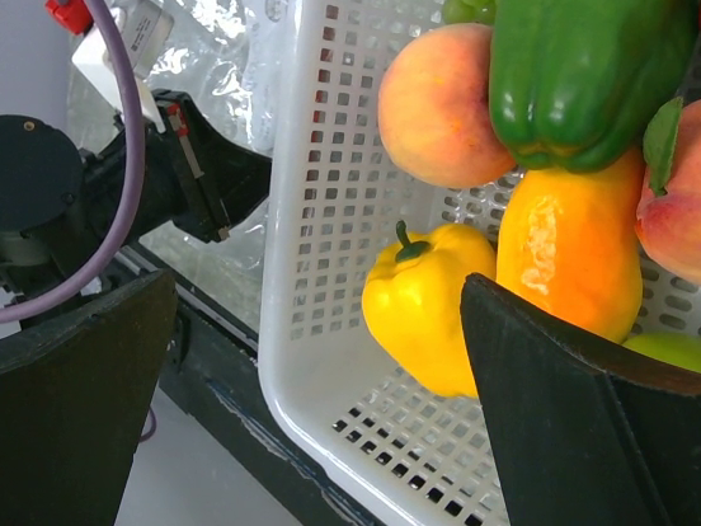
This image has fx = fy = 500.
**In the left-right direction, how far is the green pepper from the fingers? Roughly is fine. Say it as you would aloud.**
right: ten centimetres

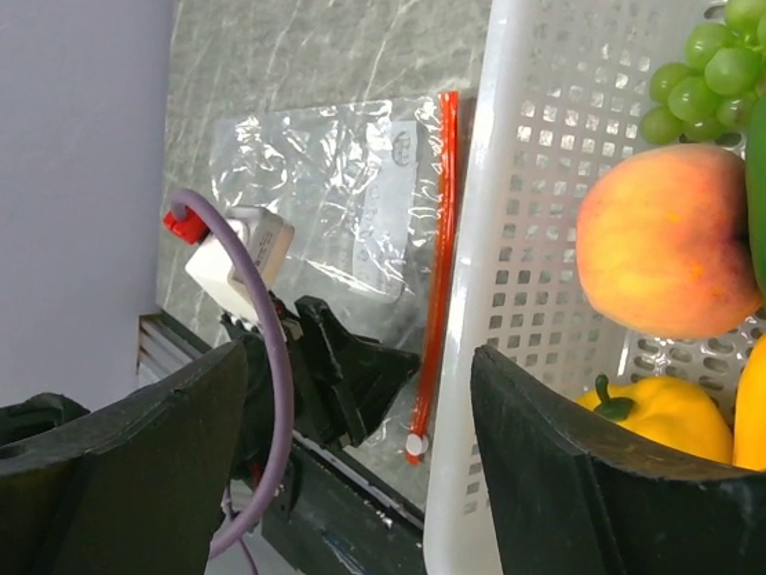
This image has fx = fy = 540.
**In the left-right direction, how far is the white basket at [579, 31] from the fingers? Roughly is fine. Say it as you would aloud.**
right: nine centimetres

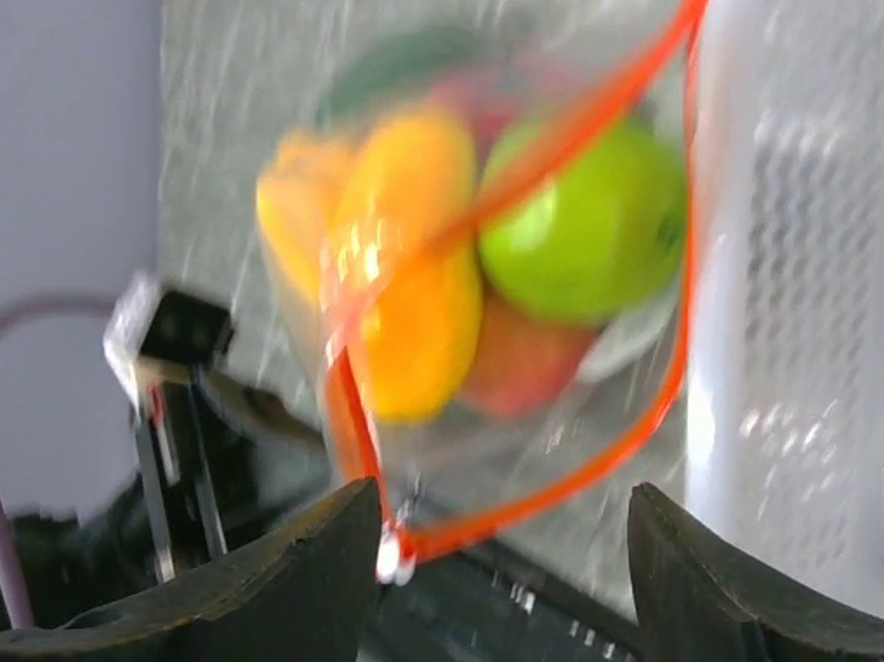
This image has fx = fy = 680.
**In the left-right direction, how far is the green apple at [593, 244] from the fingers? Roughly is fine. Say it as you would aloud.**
right: three centimetres

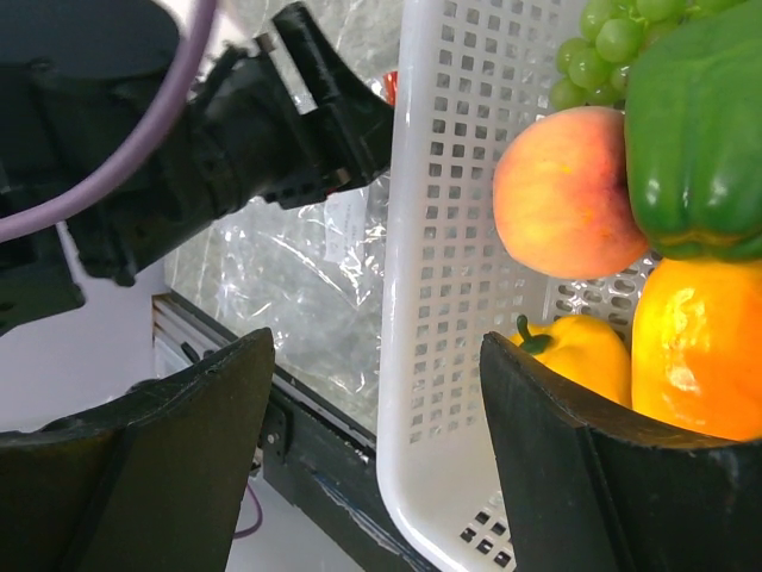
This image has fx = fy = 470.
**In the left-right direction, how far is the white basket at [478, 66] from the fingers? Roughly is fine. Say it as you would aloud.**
right: five centimetres

